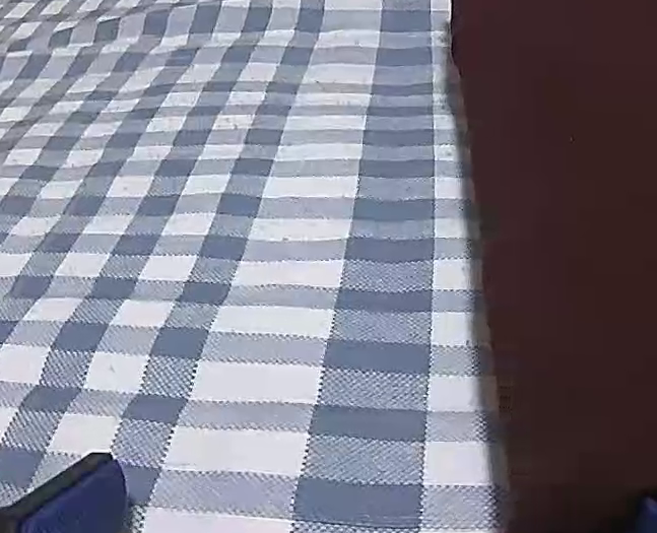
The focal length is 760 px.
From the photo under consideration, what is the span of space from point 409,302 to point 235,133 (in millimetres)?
130

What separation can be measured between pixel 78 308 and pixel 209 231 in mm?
54

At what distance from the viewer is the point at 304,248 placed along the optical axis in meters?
0.245

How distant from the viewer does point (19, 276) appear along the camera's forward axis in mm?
240

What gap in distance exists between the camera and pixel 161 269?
0.239 meters

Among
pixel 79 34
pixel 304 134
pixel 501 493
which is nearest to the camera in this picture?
pixel 501 493

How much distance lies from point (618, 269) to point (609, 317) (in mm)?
17

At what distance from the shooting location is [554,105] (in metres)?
0.235

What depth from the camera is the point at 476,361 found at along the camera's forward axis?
200 millimetres

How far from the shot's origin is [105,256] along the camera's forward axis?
0.812ft

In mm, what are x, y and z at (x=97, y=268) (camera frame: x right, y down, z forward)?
(-76, 0, 242)

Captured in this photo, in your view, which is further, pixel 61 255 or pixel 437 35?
pixel 437 35

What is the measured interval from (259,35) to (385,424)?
28.9 cm

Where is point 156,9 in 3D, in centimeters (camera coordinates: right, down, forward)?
(-11.5, -17.2, 47.5)

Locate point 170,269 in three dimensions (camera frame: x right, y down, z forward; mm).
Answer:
(-51, 1, 239)

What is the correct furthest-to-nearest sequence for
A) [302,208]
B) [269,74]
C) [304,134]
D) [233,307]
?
[269,74] > [304,134] > [302,208] > [233,307]

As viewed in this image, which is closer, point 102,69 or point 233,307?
point 233,307

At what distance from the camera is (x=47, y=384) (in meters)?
0.199

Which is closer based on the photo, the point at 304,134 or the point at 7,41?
the point at 304,134

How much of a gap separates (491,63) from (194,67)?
167 millimetres

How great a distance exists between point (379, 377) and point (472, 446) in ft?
0.109

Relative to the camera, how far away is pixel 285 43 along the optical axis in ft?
1.307

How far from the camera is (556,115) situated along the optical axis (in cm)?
23.0
